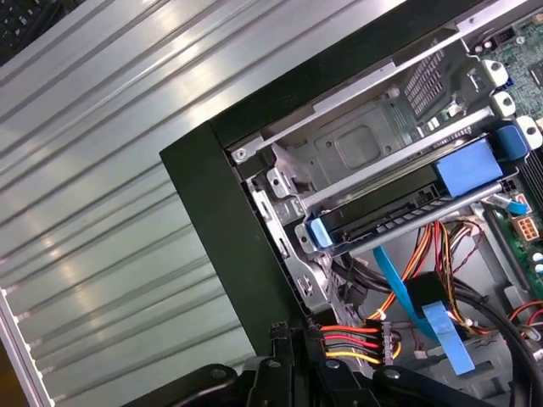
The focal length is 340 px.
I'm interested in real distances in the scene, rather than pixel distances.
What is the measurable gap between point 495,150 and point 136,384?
0.444m

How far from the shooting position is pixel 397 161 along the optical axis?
182 millimetres

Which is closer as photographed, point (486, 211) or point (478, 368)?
point (478, 368)

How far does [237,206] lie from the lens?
0.182m

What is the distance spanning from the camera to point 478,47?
11.05 inches

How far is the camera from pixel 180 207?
15.07 inches

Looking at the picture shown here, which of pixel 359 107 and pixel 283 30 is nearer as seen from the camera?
pixel 359 107

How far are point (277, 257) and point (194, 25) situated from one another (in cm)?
30.4

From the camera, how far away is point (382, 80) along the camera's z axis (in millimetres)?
169

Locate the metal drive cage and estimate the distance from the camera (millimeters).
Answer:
[356,148], 331 millimeters

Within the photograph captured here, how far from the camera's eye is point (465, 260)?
0.311 meters

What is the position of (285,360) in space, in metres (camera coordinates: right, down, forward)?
(0.005, 0.052, 0.113)

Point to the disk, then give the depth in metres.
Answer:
[394,214], 0.185 metres

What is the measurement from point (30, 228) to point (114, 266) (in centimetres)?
13.4

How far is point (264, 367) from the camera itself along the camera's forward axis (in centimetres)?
10.7

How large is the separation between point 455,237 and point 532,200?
74 millimetres

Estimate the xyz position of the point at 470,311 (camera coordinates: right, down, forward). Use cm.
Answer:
(17.9, 9.3, 29.8)

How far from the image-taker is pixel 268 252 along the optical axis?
180mm

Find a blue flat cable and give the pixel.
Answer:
(441,326)

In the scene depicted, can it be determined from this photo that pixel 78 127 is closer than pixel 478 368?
No
